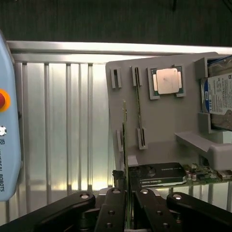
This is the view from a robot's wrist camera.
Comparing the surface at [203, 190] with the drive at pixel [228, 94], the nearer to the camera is the drive at pixel [228, 94].
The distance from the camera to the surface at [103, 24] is 1.164 m.
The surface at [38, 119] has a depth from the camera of 0.355 m.
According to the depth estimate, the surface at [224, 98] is 0.271 m from the camera.
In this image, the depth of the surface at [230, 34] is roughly 1.191 m.
